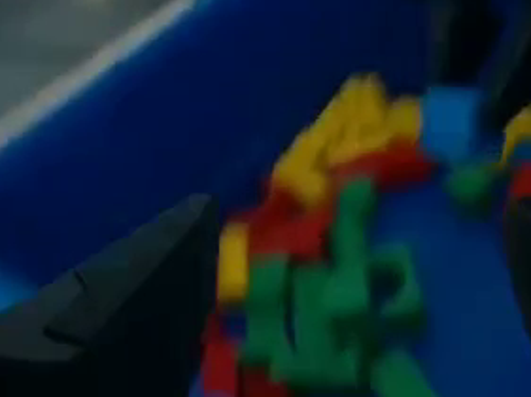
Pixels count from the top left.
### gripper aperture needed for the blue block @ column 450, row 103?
The blue block @ column 450, row 103: about 2.5 centimetres.

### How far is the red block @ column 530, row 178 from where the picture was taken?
Close to 49.4 centimetres.

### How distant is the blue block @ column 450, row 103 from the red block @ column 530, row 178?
Roughly 23.3 centimetres.

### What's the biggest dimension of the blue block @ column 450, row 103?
Maybe 3.6 centimetres.

